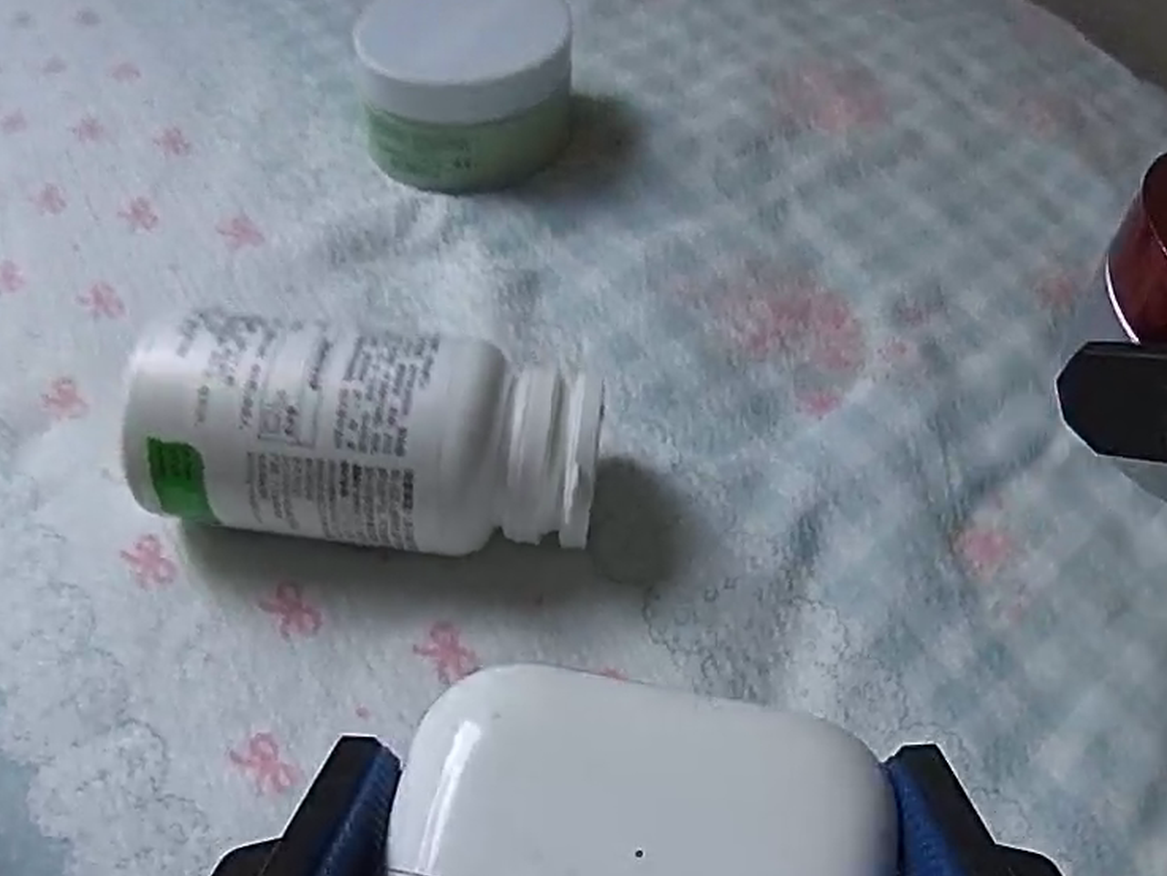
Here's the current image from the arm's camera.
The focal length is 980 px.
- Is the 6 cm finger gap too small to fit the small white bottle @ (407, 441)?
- no
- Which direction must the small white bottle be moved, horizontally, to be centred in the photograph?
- right
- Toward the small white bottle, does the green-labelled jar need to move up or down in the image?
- down
